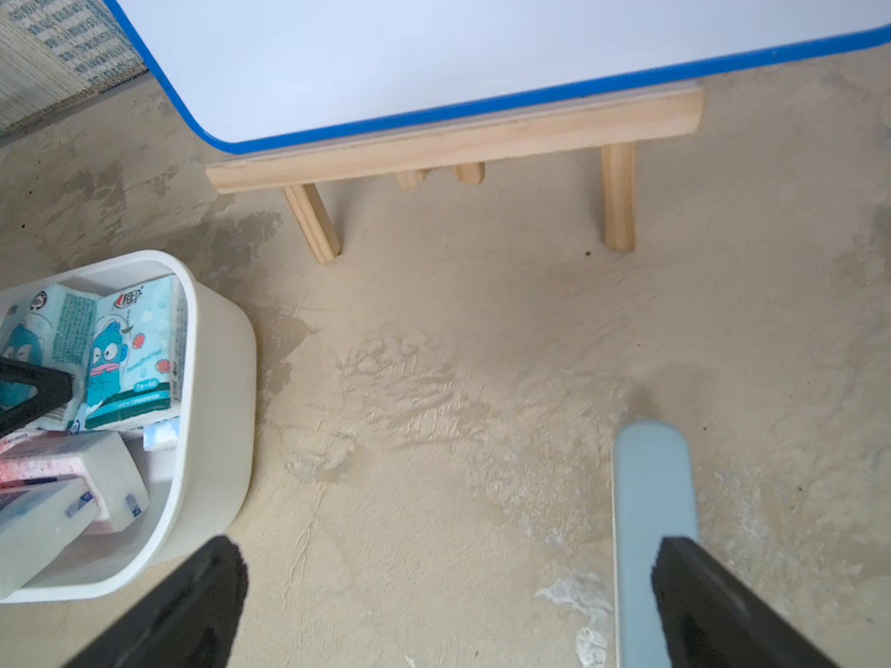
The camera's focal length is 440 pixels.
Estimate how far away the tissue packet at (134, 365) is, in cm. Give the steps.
True size ≈ 7.7 cm
Opposite edges: (130, 427), (141, 283)
Size in pixels = √((141 - 130)² + (427 - 283)²) = 144 px
Depth = focal length · true size / size in pixels = 440 · 7.7 / 144 = 23.5 cm
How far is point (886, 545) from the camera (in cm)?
17.6
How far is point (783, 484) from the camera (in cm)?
19.1
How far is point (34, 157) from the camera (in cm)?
44.4
